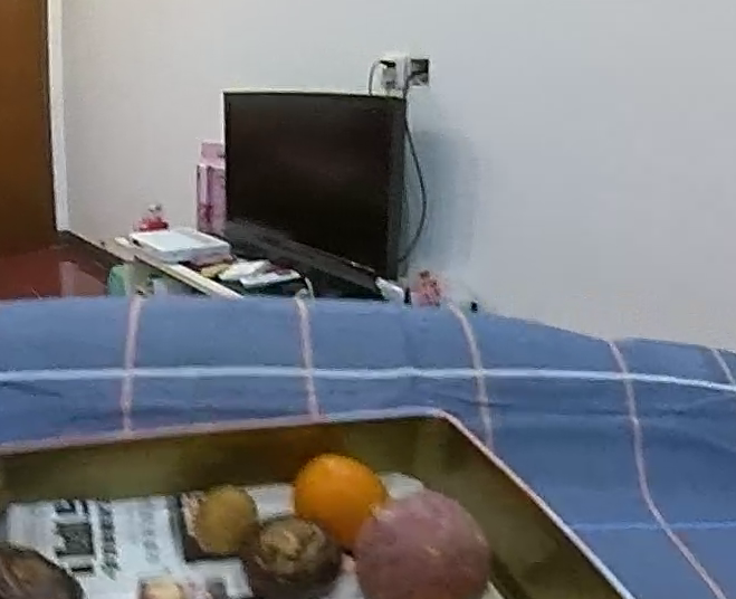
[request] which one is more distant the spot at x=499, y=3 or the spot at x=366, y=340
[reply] I think the spot at x=499, y=3.
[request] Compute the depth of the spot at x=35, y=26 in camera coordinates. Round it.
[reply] Estimated at 3.7m.
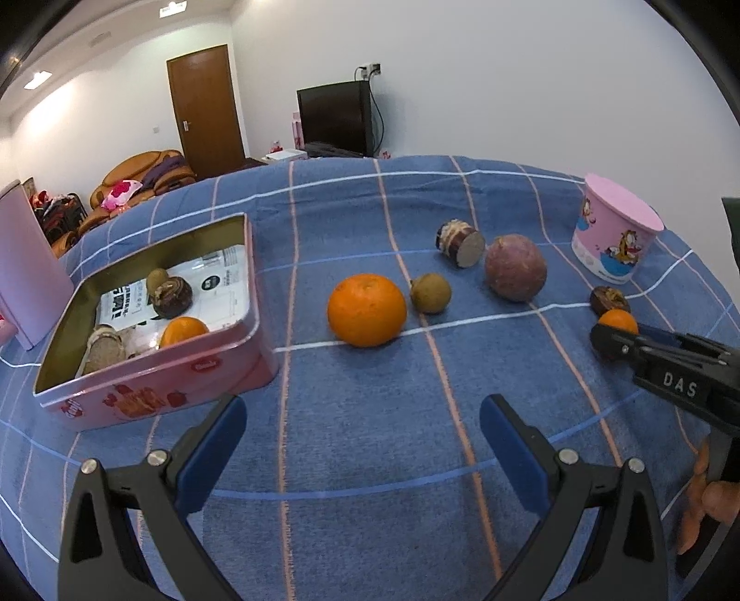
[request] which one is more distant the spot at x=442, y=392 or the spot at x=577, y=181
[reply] I think the spot at x=577, y=181.
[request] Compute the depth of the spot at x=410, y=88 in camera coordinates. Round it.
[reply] Estimated at 1.0m.
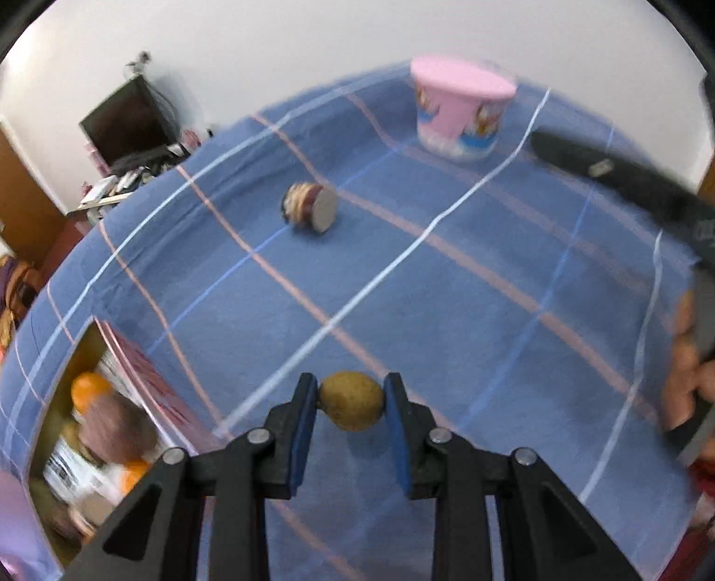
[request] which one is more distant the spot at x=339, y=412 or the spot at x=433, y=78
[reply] I think the spot at x=433, y=78.
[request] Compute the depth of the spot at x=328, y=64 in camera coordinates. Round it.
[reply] Estimated at 0.8m.
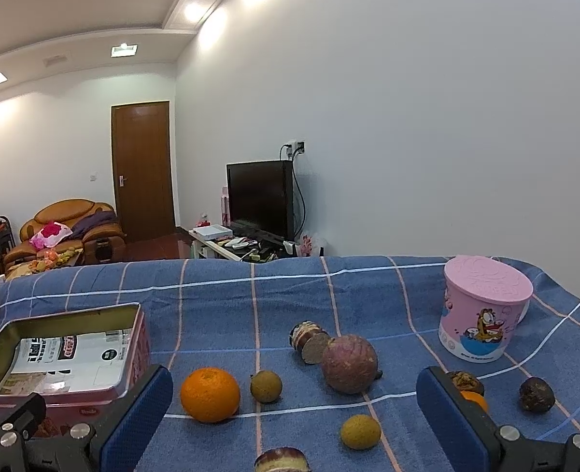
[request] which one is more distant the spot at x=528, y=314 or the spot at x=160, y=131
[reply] I think the spot at x=160, y=131.
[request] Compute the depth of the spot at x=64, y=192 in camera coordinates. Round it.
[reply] Estimated at 3.2m.
